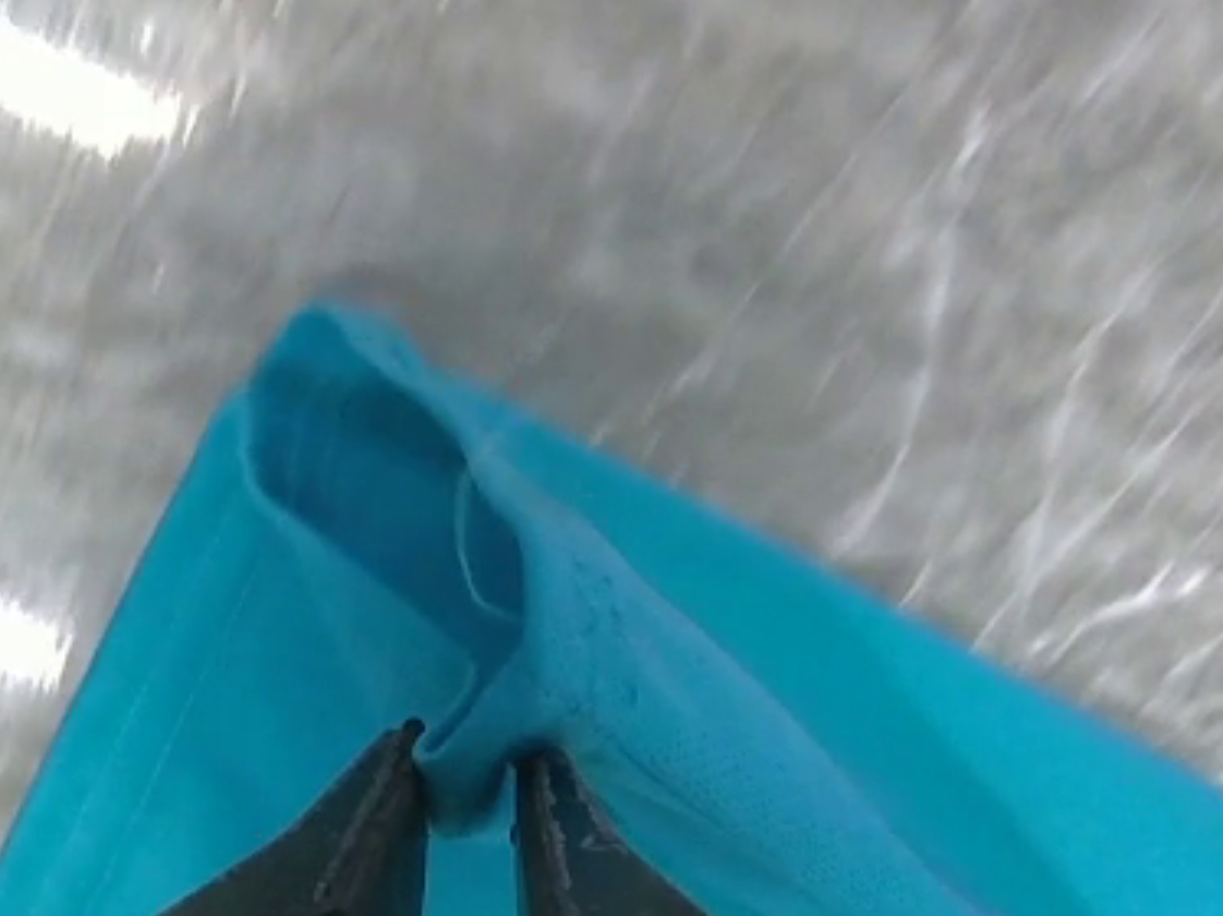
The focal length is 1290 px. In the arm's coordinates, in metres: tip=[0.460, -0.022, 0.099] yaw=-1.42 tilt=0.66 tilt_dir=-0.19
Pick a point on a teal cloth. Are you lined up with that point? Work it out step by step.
Teal cloth: at (380, 551)
Where the gripper would land if lowered vertically: (381, 607)
Error right in the image ≈ 0.000 m
Error up in the image ≈ 0.009 m
Image right, in the arm's axes = (cos(yaw), sin(yaw)) = (cos(-1.42), sin(-1.42)) = (0.150, -0.989)
Image up, in the arm's axes = (-sin(yaw), cos(yaw)) = (0.989, 0.150)
Move = error right · image right + error up · image up = 0.000 · (0.150, -0.989) + 0.009 · (0.989, 0.150) = (0.009, 0.001) m
Target = tip + move = (0.460, -0.022) + (0.009, 0.001) = (0.469, -0.021) m
Distance to move = √(0.009² + 0.001²) = 0.009 m
Lined up (within 0.02 m)? 0.009 < 0.02, so yes
